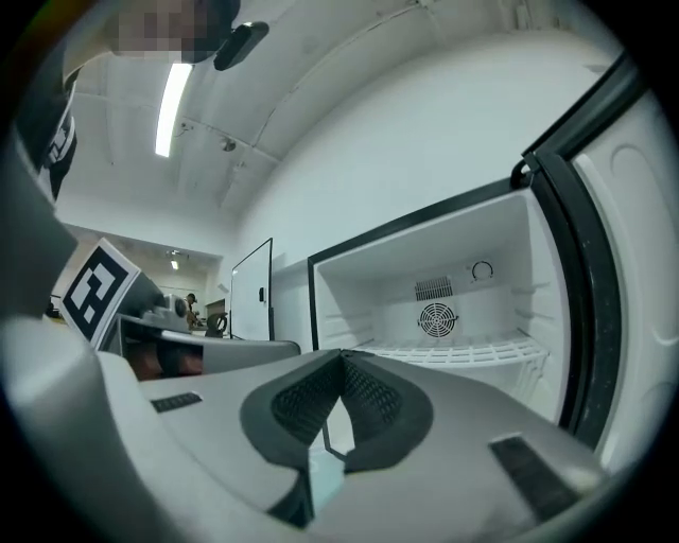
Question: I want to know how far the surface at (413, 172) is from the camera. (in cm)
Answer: About 72.6 cm.

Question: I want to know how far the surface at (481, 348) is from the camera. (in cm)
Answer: About 20.1 cm.

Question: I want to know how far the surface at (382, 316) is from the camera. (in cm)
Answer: About 43.8 cm.

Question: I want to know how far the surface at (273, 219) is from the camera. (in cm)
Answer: About 166.0 cm.

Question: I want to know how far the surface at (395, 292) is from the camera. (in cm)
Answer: About 42.5 cm.

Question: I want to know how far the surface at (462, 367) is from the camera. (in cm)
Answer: About 16.7 cm.

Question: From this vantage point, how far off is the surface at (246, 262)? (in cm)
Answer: About 163.3 cm.

